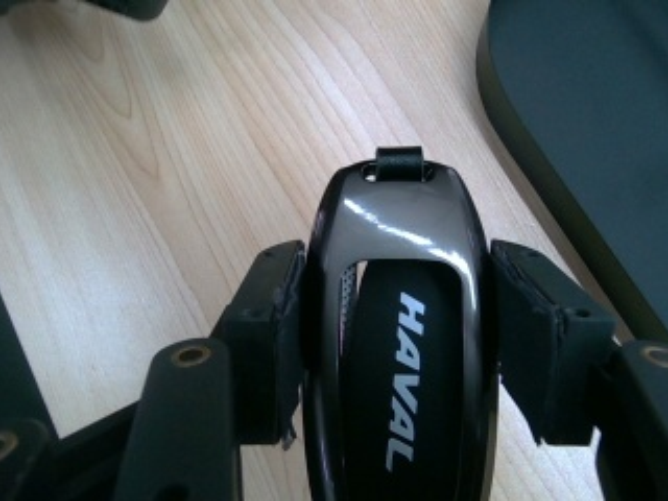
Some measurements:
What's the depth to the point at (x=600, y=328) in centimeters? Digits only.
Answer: 6.7
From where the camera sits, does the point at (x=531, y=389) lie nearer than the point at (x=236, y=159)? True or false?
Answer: True.
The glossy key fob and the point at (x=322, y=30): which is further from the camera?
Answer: point at (x=322, y=30)
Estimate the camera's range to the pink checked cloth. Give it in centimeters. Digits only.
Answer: Not visible.
